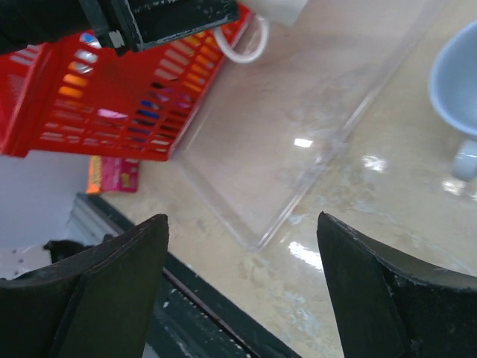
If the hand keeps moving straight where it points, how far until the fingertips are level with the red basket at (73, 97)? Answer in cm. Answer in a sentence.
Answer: Depth-wise, along the approach, the red basket at (73, 97) lies in front of the fingers by 21.7 centimeters.
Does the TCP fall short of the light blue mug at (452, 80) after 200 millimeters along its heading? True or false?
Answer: false
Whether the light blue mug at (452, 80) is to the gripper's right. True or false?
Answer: true
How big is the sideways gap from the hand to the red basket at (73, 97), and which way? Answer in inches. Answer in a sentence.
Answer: The arm's lateral step to align the jaws with the red basket at (73, 97) is 8.0 inches left.
